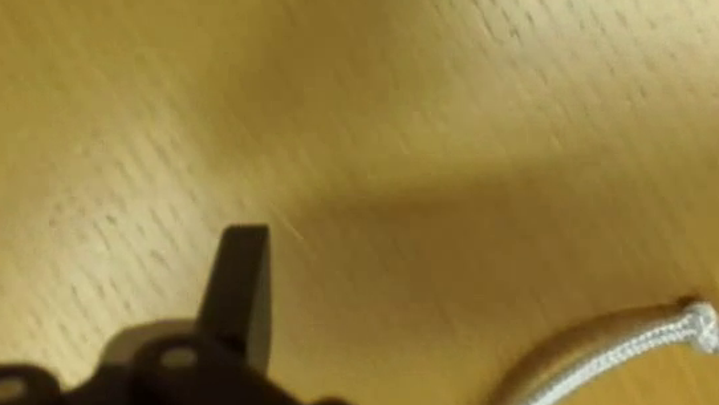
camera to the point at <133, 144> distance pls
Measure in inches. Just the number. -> 9
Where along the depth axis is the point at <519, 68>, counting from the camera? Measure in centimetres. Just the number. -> 24
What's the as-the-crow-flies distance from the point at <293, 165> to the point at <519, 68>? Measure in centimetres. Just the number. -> 6
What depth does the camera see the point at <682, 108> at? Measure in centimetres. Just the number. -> 24
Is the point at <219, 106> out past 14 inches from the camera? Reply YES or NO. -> NO.
